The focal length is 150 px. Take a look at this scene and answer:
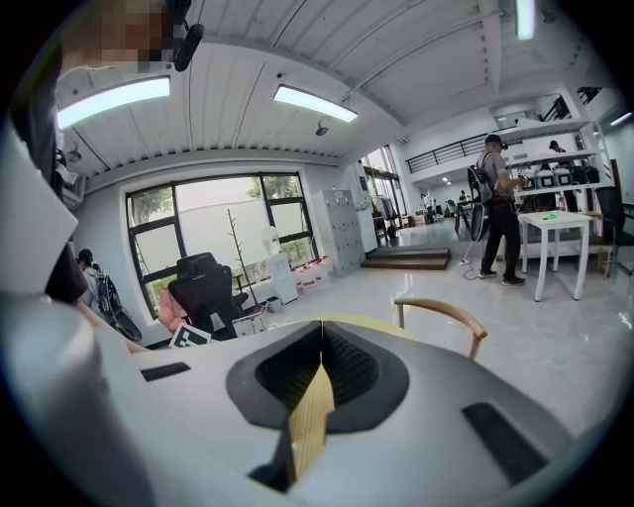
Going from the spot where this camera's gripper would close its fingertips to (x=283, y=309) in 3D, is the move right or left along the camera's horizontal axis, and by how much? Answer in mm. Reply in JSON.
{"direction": "left", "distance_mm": 607}

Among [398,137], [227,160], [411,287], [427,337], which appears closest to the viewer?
[427,337]

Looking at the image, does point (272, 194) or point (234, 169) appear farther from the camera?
point (272, 194)

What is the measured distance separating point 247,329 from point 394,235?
16.723 feet

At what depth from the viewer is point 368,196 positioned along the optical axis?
184.32 inches

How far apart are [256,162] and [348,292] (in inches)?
118.65

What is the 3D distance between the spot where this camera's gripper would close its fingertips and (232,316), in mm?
1472

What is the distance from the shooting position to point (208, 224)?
2363mm

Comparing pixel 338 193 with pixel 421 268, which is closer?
pixel 421 268

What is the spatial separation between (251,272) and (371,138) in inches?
157.67

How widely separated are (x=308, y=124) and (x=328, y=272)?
2.825 meters

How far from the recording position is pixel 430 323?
1176 mm

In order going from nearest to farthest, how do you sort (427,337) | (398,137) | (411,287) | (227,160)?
(427,337)
(411,287)
(227,160)
(398,137)

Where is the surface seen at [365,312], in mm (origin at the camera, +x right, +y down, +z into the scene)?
(540, 788, 1730)

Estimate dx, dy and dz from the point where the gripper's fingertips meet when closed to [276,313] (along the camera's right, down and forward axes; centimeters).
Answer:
(-70.4, 98.0, 212.2)

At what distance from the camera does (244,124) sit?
5.716 feet

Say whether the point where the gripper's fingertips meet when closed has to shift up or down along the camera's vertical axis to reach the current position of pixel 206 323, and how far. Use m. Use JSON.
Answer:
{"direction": "down", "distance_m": 0.589}

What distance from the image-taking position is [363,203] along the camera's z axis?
3980mm

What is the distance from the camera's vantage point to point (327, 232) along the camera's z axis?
10.345 ft

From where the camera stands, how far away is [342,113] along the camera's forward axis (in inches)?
64.19

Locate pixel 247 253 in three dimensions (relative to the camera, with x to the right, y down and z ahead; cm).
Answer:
(-148.1, 8.3, 280.3)

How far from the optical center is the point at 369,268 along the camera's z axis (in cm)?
326.5

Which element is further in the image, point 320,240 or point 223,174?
point 320,240

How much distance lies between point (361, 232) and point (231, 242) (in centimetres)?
286.9

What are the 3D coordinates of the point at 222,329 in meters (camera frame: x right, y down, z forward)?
(-0.889, 0.723, 1.105)

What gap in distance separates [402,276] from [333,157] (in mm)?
3433

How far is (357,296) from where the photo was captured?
2175mm
